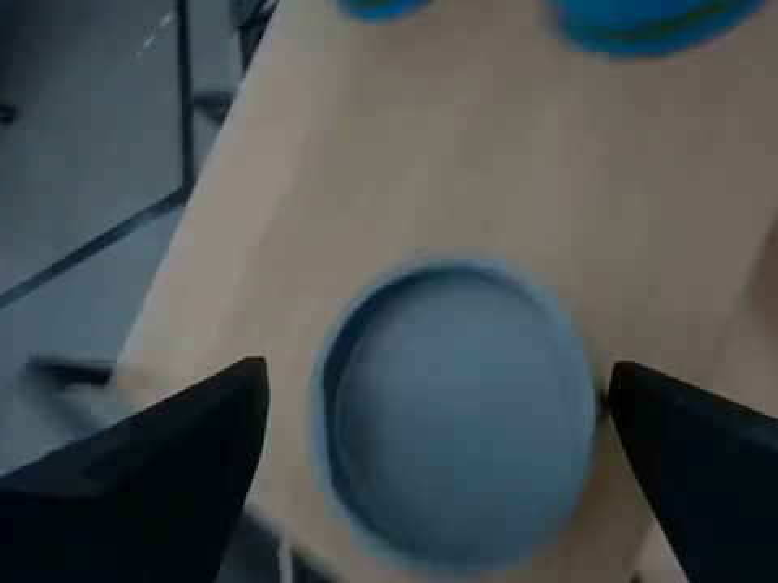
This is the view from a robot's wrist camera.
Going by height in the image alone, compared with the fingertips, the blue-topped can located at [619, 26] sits higher.
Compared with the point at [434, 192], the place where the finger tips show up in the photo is lower.
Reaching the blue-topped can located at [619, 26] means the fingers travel 4.2 centimetres to the right, 7.4 centimetres up and 4.6 centimetres forward.
